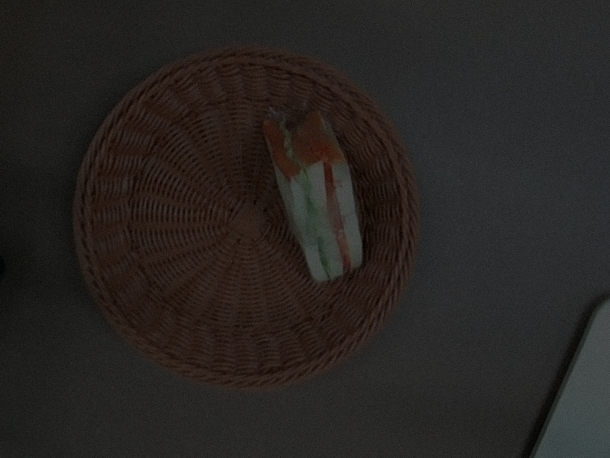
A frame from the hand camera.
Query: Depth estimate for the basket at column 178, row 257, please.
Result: 19.1 in.
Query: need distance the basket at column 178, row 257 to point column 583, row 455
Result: 18.7 in.
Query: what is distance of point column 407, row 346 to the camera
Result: 21.0 in.
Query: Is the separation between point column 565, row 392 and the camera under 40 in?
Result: Yep.
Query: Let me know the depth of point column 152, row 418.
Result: 20.2 in.
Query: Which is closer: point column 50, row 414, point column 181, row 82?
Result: Point column 181, row 82.
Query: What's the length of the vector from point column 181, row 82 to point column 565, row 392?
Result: 19.1 in.
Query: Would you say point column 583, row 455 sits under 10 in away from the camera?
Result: Nope.
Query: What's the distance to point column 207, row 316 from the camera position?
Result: 19.5 in.
